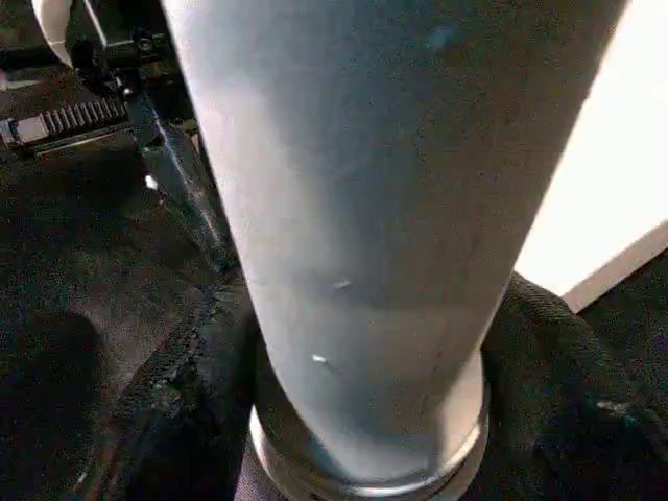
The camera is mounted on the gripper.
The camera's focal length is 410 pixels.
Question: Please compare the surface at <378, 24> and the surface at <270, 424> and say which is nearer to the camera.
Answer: The surface at <378, 24>.

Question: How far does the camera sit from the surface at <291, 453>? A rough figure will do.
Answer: About 8 cm.

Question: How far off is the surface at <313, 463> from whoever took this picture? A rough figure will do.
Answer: About 8 cm.

